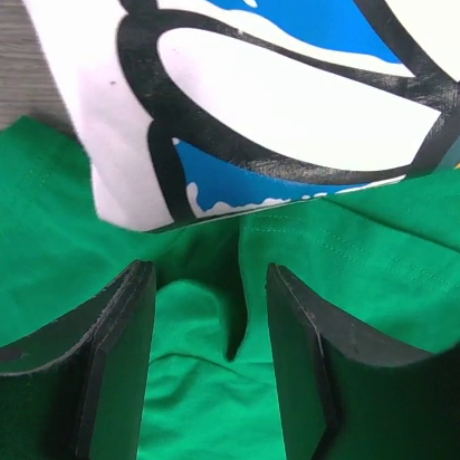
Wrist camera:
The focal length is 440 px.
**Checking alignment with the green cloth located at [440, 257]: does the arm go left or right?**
Right, that's it.

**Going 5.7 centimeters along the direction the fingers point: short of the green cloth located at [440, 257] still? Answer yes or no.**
No.

